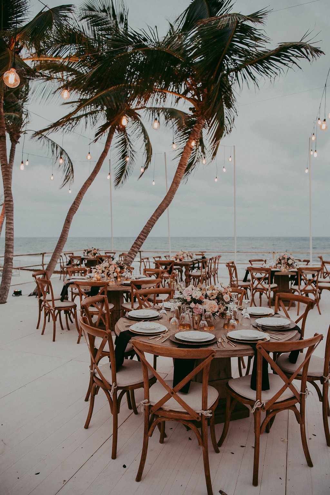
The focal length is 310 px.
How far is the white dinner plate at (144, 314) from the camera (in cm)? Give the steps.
Edge pixels: (126, 314), (158, 313)
True size ≈ 28.2 cm
Apparent size = sqrt((158 - 126)^2 + (314 - 313)^2) = 32 px
Distance = focal length * true size / apparent size = 310 * 28.2 / 32 = 273.2 cm
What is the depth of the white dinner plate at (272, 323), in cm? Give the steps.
Edge pixels: (255, 322), (290, 322)
True size ≈ 27.9 cm
Apparent size = 290 - 255 = 35 px
Distance = focal length * true size / apparent size = 310 * 27.9 / 35 = 247.1 cm
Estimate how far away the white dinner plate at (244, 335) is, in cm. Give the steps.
Edge pixels: (226, 334), (267, 336)
True size ≈ 27.4 cm
Apparent size = sqrt((267 - 226)^2 + (336 - 334)^2) = 41 px
Distance = focal length * true size / apparent size = 310 * 27.4 / 41 = 207.2 cm
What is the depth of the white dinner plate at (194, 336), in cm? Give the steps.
Edge pixels: (174, 336), (214, 336)
True size ≈ 27.3 cm
Apparent size = 214 - 174 = 40 px
Distance = focal length * true size / apparent size = 310 * 27.3 / 40 = 211.6 cm
